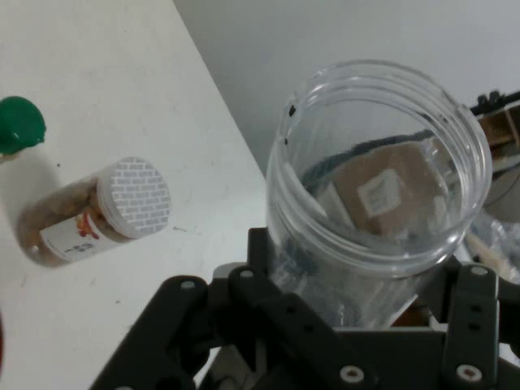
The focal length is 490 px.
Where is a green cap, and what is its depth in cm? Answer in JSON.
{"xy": [19, 123], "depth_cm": 33.5}
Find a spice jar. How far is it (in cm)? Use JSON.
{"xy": [97, 215], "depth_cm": 37.3}
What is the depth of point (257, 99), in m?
1.10
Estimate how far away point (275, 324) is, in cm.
10.9
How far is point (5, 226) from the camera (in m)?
0.41
